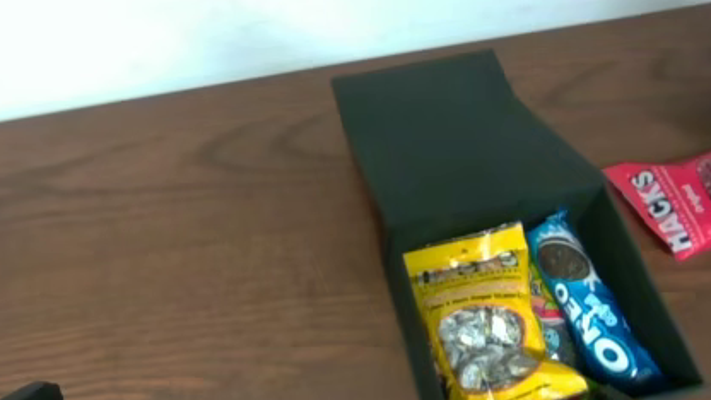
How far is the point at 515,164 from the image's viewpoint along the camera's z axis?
0.54 meters

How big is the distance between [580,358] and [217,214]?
37.0 cm

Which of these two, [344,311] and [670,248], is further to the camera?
[670,248]

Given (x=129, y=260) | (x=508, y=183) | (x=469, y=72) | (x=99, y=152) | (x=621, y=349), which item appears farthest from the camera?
(x=469, y=72)

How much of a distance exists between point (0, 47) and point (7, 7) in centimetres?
5.2

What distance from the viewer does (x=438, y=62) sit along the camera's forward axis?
683mm

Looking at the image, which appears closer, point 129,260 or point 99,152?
point 129,260

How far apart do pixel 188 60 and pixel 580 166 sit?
441mm

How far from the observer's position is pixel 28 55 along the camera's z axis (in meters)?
0.59

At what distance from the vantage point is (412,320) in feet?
1.56

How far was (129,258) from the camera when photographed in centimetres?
55.0

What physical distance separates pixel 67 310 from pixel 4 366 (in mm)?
74

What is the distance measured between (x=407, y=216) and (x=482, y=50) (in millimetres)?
304

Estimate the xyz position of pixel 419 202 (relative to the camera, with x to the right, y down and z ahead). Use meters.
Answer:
(0.056, 0.003, 0.501)

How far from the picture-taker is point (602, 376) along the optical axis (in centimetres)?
46.9

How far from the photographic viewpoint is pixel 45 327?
513 mm

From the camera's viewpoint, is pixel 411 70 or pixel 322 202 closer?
pixel 322 202

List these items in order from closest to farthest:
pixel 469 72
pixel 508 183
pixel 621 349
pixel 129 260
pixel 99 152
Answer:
pixel 621 349 < pixel 508 183 < pixel 129 260 < pixel 99 152 < pixel 469 72

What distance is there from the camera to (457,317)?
1.498 ft

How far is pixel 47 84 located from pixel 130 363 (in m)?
0.35

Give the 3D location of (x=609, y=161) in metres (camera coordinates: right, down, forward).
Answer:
(0.269, -0.040, 0.612)

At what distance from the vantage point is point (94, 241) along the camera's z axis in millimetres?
559

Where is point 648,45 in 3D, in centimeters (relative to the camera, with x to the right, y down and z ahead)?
(35.1, -18.5, 69.5)
